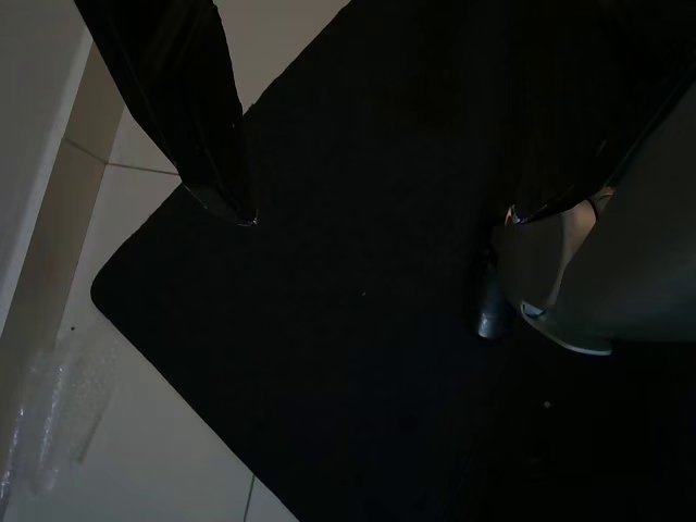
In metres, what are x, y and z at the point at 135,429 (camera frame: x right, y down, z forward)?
(-0.277, 0.207, 0.559)

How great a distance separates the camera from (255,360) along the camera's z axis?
55.8cm

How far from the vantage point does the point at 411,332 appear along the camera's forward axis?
21.47 inches

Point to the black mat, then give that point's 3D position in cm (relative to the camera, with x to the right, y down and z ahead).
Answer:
[359, 358], at (1.5, 11.2, 54.7)

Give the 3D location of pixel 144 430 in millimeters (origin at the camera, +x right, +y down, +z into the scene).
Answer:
(-265, 209, 559)

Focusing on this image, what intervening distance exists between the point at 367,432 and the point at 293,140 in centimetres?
39.6

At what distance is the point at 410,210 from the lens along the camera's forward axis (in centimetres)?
56.4

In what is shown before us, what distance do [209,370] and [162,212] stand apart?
22.7cm

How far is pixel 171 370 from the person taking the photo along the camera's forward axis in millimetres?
568

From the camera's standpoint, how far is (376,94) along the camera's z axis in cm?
58.6

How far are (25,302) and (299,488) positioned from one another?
0.43m

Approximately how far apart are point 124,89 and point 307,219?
51.3 centimetres

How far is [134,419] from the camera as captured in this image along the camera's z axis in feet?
1.84

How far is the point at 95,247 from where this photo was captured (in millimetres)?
601

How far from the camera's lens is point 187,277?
57.9 centimetres
